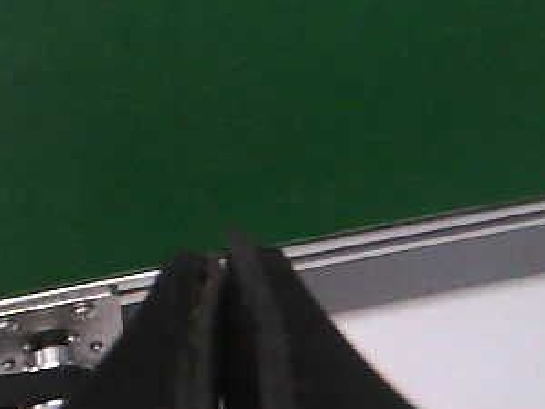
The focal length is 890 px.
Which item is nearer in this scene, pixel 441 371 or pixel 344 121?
pixel 344 121

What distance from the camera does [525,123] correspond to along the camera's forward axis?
330 millimetres

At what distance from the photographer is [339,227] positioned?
306mm

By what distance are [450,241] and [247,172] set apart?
7.7 centimetres

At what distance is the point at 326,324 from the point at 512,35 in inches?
10.88

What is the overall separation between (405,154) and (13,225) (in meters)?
0.137

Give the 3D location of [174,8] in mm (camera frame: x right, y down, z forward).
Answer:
(-38, -77, 344)

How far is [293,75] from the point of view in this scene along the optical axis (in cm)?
33.3

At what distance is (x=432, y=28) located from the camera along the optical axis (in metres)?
0.348

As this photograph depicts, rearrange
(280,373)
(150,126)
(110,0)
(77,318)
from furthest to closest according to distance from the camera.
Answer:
(110,0), (150,126), (77,318), (280,373)

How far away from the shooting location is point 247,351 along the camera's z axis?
0.103 metres

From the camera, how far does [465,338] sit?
36.5cm

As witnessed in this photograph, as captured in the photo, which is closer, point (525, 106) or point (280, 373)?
point (280, 373)

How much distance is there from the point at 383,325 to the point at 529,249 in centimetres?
6.4

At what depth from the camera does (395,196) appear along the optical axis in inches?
12.30

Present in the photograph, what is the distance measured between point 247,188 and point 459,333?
113 mm

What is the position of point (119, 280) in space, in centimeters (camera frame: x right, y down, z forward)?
(-4.9, 2.4, 29.1)

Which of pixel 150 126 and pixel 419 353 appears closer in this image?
pixel 150 126

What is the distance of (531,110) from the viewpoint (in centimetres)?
33.3

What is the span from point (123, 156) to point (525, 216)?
14.2 cm

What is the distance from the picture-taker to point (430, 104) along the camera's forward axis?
0.331 m

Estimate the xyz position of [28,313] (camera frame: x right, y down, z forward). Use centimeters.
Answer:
(-7.8, 3.4, 28.7)

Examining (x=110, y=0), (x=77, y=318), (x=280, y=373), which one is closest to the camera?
(x=280, y=373)
